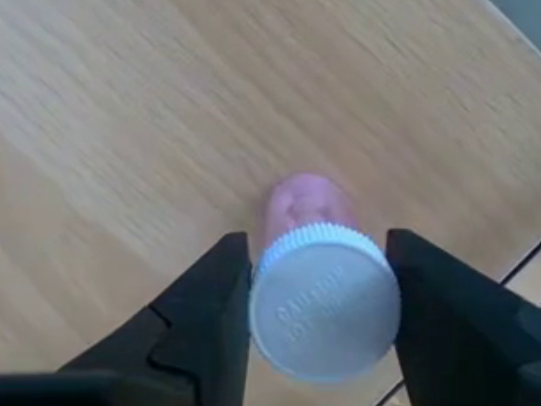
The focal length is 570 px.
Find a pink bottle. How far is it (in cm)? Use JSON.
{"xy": [315, 287], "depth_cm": 9.4}
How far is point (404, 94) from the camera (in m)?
0.154
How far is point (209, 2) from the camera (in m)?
0.149
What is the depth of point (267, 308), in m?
0.094
